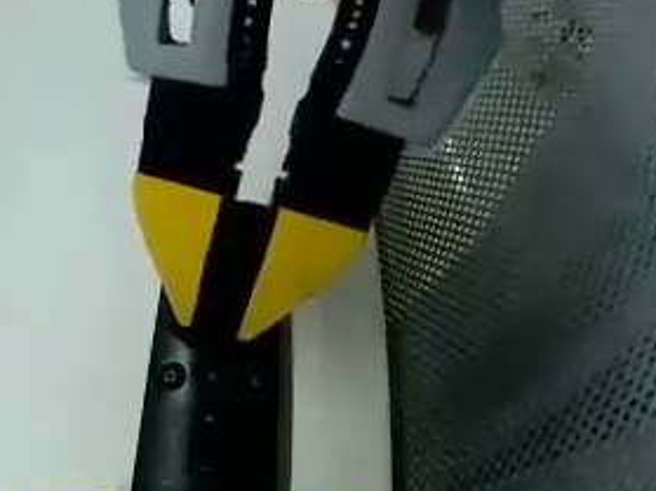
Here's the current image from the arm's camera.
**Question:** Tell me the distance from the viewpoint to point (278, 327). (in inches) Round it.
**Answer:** Approximately 6 in.

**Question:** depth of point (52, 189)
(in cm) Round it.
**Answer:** Approximately 17 cm.

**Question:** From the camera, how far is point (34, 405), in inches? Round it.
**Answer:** Approximately 5 in.

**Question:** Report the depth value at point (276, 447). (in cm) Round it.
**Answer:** Approximately 12 cm.

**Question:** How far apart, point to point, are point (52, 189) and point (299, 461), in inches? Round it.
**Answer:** Approximately 5 in.

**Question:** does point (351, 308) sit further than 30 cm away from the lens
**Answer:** No.

